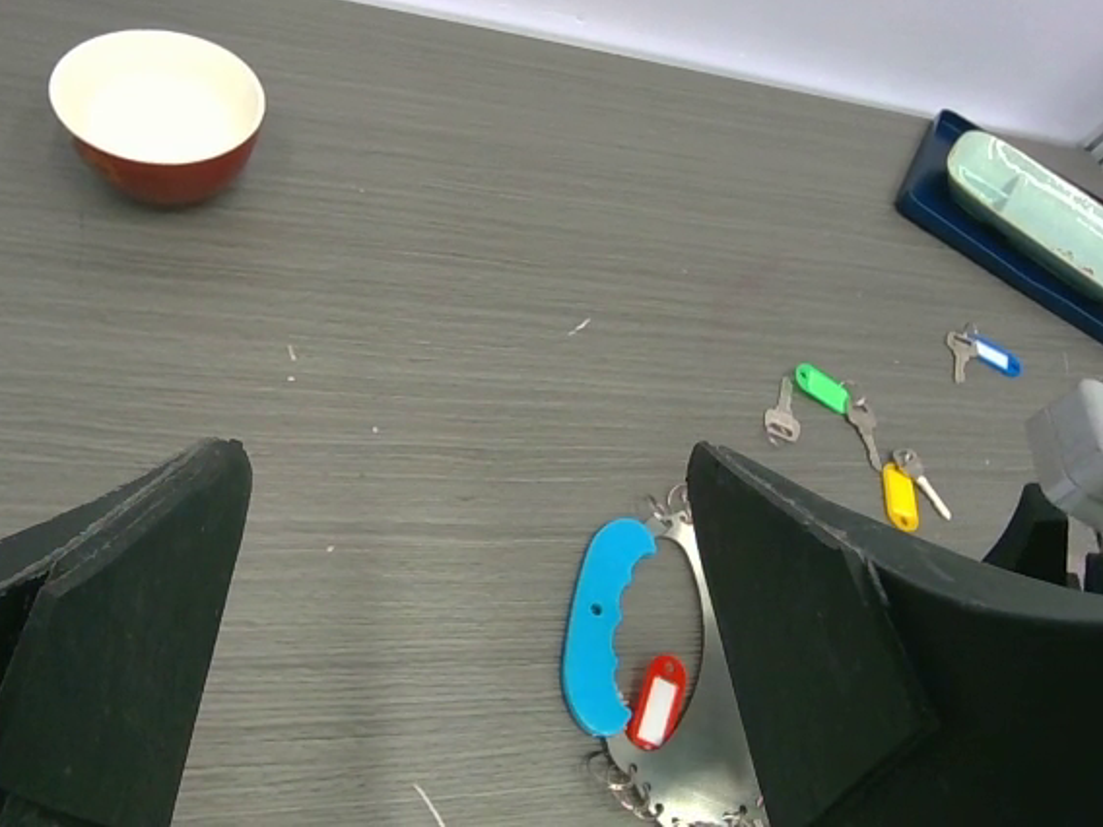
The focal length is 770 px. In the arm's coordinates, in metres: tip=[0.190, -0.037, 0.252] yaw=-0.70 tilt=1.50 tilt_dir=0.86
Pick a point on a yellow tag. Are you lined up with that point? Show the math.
Yellow tag: at (900, 488)
Going straight down, the gripper lands at: (339, 712)
Gap right in the picture: about 0.344 m
Gap up in the picture: about 0.149 m
Picture right, in the arm's axes = (cos(yaw), sin(yaw)) = (cos(-0.70), sin(-0.70)) = (0.765, -0.644)
Picture up, in the arm's axes = (-sin(yaw), cos(yaw)) = (0.644, 0.765)
Move = gap right * picture right + gap up * picture up = 0.344 * (0.765, -0.644) + 0.149 * (0.644, 0.765) = (0.359, -0.108) m
Target = tip + move = (0.190, -0.037) + (0.359, -0.108) = (0.549, -0.145) m
Length of the move = sqrt(0.359^2 + (-0.108)^2) = 0.375 m
Lined up (within 0.02 m)? 0.375 >= 0.02, so no
